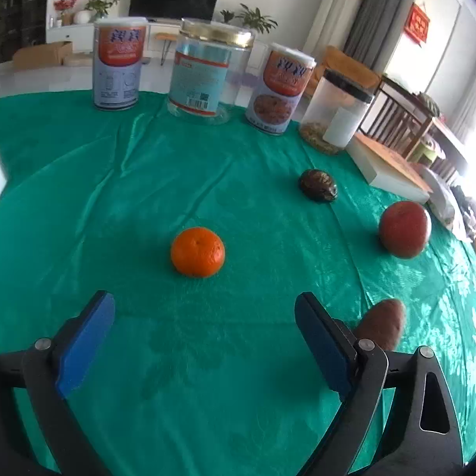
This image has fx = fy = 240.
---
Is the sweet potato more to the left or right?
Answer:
right
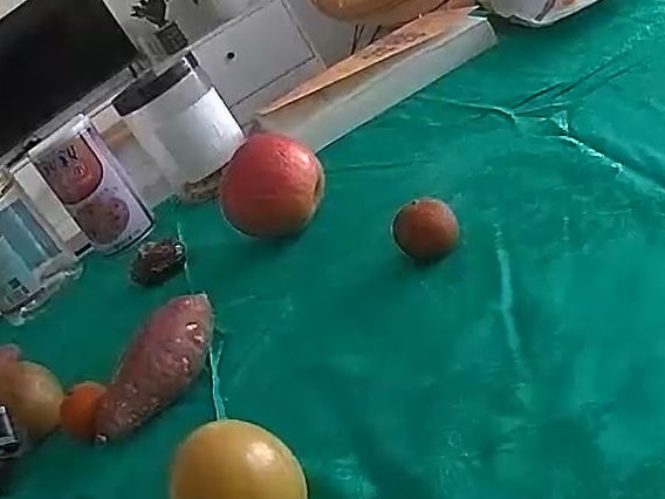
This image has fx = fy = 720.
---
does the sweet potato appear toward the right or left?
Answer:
left
